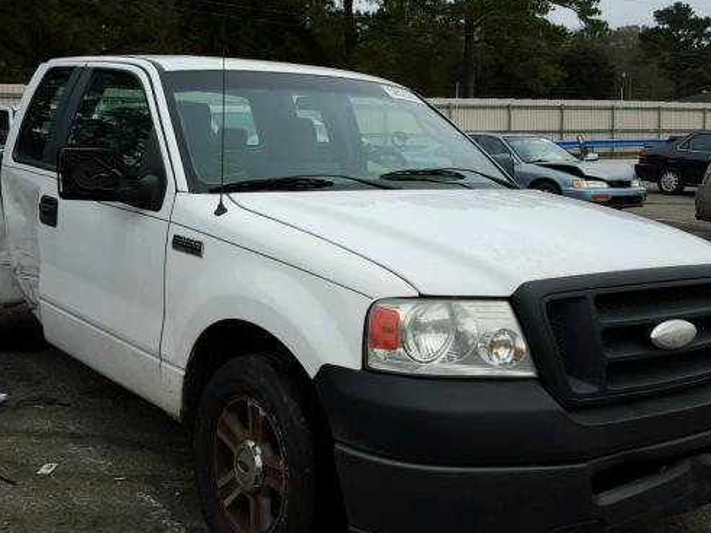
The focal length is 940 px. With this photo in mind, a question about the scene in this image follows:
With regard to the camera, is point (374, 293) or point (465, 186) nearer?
point (374, 293)

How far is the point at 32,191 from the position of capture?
15.9ft

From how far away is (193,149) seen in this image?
3.83 metres

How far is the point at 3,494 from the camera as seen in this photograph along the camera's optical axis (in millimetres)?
3982

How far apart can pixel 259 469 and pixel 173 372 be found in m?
0.69

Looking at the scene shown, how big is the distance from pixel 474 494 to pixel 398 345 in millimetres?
474

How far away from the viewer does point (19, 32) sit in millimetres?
37768

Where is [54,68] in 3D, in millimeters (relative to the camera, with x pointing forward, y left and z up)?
(5245, 1692, 1110)

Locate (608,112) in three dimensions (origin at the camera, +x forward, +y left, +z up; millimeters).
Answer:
(40890, -10864, 6617)

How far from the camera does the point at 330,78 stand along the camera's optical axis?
470 centimetres

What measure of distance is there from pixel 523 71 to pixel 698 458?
48441 mm

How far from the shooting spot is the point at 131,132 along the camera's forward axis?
4243 mm

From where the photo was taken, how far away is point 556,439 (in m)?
2.72

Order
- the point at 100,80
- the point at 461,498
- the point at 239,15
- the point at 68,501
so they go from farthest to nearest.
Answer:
the point at 239,15 → the point at 100,80 → the point at 68,501 → the point at 461,498

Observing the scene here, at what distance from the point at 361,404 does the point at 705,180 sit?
1198 centimetres

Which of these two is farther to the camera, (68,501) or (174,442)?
(174,442)

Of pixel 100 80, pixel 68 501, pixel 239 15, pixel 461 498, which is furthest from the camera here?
pixel 239 15

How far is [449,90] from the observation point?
57.1m

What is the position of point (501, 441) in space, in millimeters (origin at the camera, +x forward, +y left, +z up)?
(2684, -414, -494)

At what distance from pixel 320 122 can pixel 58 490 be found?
200 cm

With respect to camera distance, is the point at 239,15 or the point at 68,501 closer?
the point at 68,501

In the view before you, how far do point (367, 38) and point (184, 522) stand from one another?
136 feet

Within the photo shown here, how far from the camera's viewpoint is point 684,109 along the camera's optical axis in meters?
42.5
